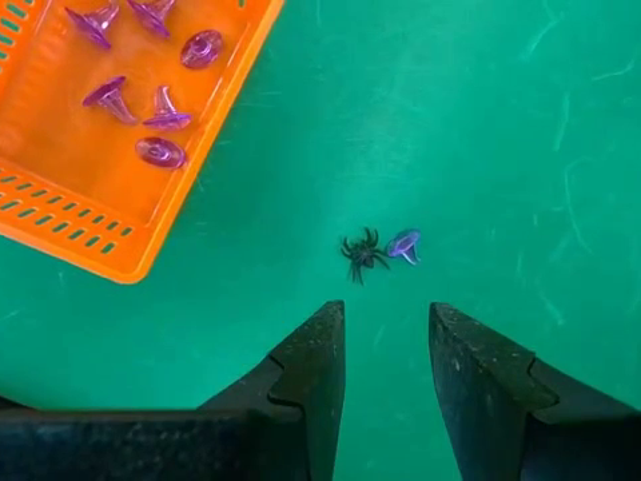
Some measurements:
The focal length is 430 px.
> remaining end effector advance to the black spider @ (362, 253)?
Approx. 0.151 m.
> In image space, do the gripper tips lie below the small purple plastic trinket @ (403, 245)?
Yes.
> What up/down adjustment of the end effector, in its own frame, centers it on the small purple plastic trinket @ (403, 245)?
In the tool frame, the vertical correction needed to align with the small purple plastic trinket @ (403, 245) is 0.037 m down.
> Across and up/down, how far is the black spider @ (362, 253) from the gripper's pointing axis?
The alignment correction needed for the black spider @ (362, 253) in the tool frame is 0.003 m to the left and 0.040 m down.
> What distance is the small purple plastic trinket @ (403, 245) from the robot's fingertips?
That's about 0.163 m.
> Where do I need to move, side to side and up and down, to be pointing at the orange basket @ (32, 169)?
Approximately 0.168 m to the left and 0.018 m up.
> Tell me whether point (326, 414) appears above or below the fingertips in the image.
Point (326, 414) appears below the fingertips in the image.
